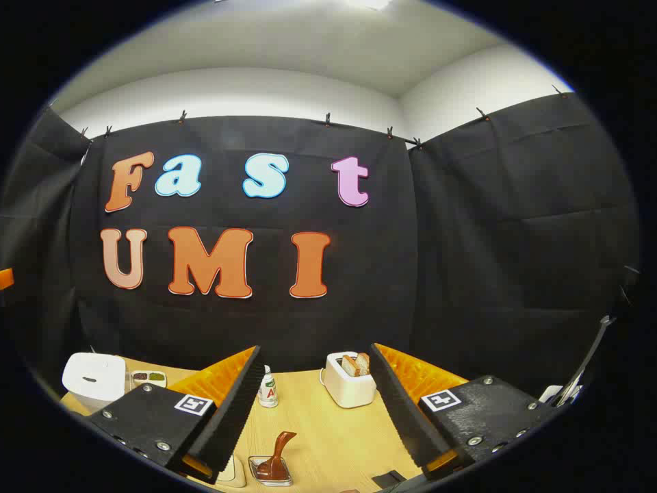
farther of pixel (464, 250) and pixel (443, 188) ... Pixel (443, 188)
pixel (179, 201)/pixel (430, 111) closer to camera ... Pixel (179, 201)
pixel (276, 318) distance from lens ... 31.6 inches
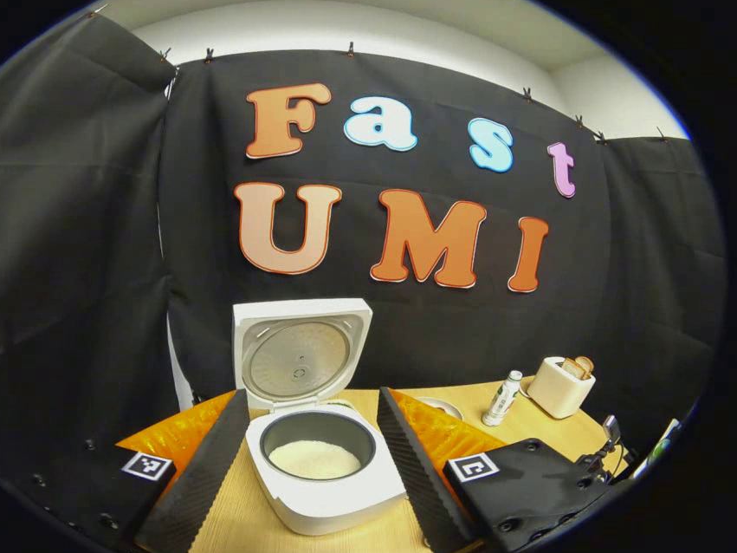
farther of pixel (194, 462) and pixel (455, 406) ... Pixel (455, 406)
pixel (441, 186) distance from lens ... 30.9 inches
